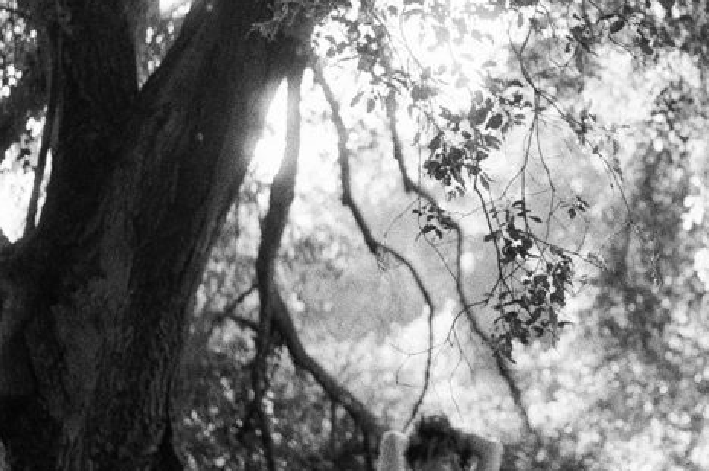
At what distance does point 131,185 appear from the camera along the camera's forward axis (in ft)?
27.9

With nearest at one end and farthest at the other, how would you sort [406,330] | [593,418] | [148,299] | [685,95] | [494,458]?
1. [494,458]
2. [148,299]
3. [685,95]
4. [593,418]
5. [406,330]

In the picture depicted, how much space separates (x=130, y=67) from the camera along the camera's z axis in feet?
29.3

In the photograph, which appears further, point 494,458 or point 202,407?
point 202,407

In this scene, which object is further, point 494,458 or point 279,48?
point 279,48

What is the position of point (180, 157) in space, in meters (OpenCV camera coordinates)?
(-0.85, -0.39, 8.51)

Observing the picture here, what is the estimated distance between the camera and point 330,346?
20433 mm

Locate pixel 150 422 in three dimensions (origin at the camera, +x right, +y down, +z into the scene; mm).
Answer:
(-995, 918, 8489)

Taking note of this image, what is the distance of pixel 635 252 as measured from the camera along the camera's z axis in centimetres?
1627

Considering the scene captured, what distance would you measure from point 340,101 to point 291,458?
4906 millimetres

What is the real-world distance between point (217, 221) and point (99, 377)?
98 cm

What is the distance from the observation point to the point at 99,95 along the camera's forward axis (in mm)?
8804

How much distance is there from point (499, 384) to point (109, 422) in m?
11.1

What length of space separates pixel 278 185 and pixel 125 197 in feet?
4.25

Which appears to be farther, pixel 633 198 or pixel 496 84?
pixel 633 198

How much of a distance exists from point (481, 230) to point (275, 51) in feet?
117

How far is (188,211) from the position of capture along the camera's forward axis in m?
8.52

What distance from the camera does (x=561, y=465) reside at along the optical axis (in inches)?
696

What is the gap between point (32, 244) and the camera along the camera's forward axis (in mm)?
8623

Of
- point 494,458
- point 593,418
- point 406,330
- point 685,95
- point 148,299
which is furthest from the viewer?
point 406,330

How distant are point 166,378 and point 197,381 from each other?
21.5ft

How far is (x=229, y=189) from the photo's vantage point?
28.5 ft

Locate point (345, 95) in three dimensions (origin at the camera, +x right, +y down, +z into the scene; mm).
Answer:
(-67, -1046, 12709)
